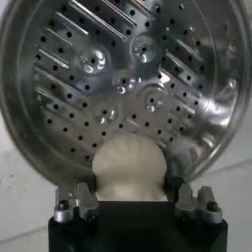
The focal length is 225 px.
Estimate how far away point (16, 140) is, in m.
0.244
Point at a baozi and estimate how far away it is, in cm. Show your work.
Position in the image: (129, 168)
Opposite edges: (92, 166), (166, 166)
Size in the image = 166 − 92 = 74 px
Actual size ≈ 7.8 cm
Distance = focal length × actual size ÷ size in the image = 225 × 7.8 ÷ 74 = 23.7 cm
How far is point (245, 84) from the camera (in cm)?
27.5
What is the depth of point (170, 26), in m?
0.306
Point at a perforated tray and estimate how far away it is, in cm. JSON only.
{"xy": [124, 76], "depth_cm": 31.0}
